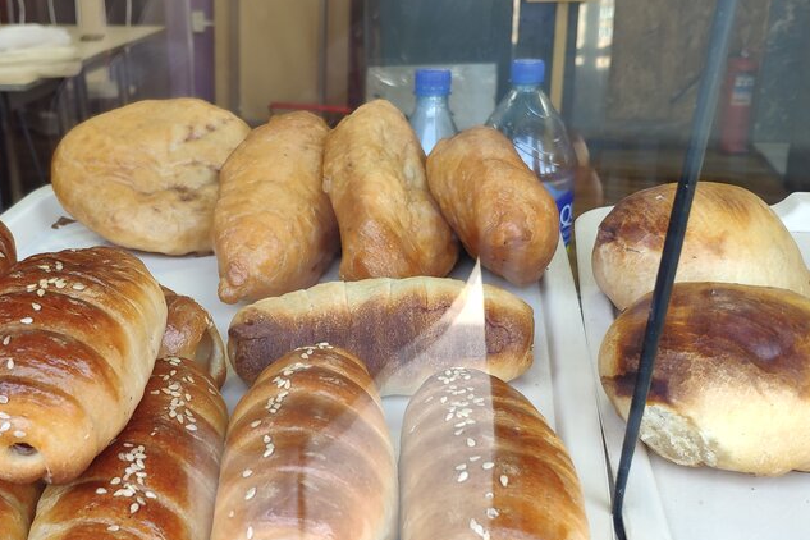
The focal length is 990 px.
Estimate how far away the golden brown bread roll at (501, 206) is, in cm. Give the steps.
Edges: (441, 140), (539, 281)
Physical span ~ 9.0 cm
Span in pixels = sqrt((539 - 441)**2 + (281 - 140)**2) = 172 px
Depth = focal length * physical span / span in pixels = 990 * 9.0 / 172 = 51.8 cm
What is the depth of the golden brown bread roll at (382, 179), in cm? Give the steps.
Edges: (372, 99), (404, 277)
Physical span ~ 10.0 cm
Span in pixels = sqrt((404 - 372)**2 + (277 - 99)**2) = 181 px
Depth = focal length * physical span / span in pixels = 990 * 10.0 / 181 = 54.7 cm
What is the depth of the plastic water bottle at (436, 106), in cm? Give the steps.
Edges: (420, 68), (428, 154)
Physical span ~ 5.1 cm
Span in pixels = sqrt((428 - 420)**2 + (154 - 68)**2) = 86 px
Depth = focal length * physical span / span in pixels = 990 * 5.1 / 86 = 58.7 cm
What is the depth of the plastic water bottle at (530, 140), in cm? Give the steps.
Edges: (510, 64), (571, 239)
Physical span ~ 10.5 cm
Span in pixels = sqrt((571 - 510)**2 + (239 - 64)**2) = 185 px
Depth = focal length * physical span / span in pixels = 990 * 10.5 / 185 = 56.2 cm
